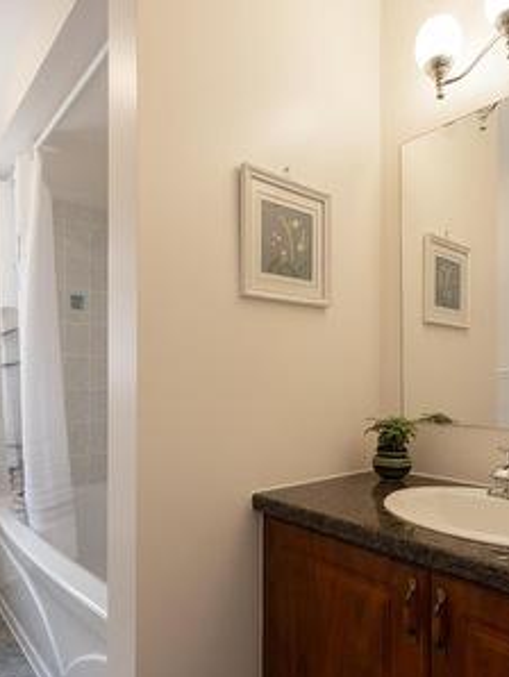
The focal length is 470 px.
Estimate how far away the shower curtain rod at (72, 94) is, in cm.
173.6
